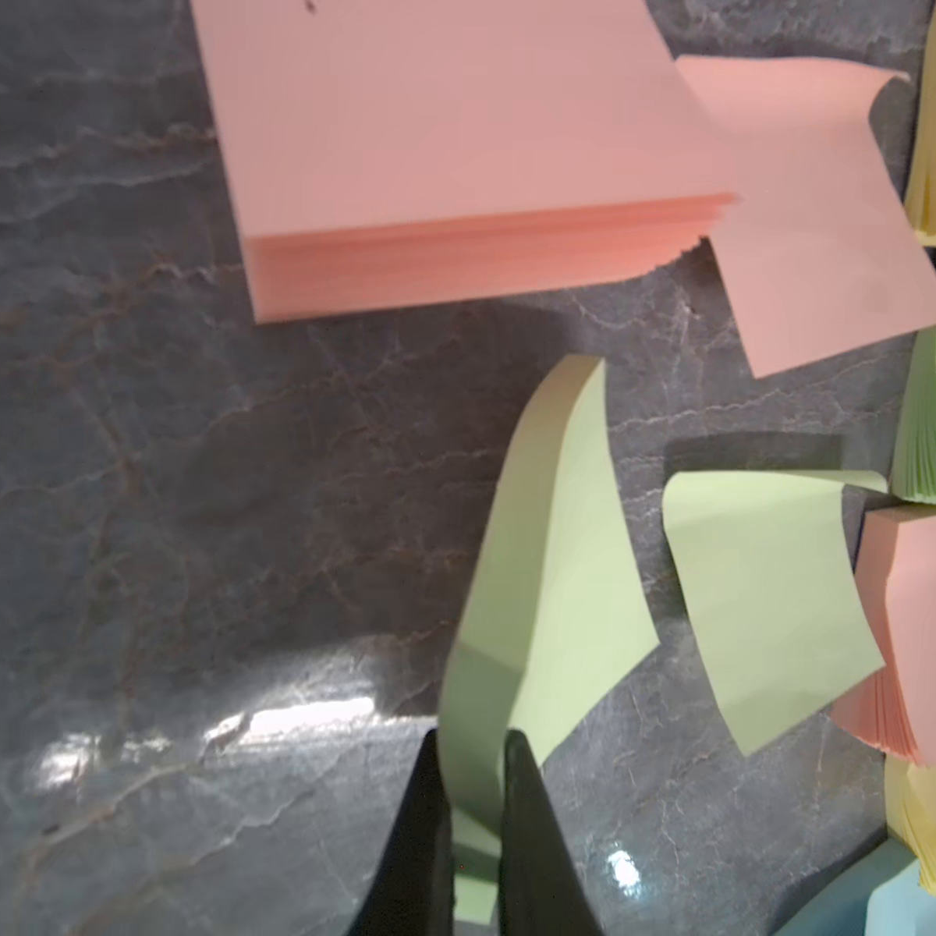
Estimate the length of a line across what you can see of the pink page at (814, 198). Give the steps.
Physical size: about 6.6 cm
Endpoints: (786, 59), (846, 350)
Apparent size = sqrt((846 - 786)^2 + (350 - 59)^2) = 297 px
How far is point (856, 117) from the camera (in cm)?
14.0
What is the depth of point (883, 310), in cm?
13.1
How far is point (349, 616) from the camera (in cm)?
10.9
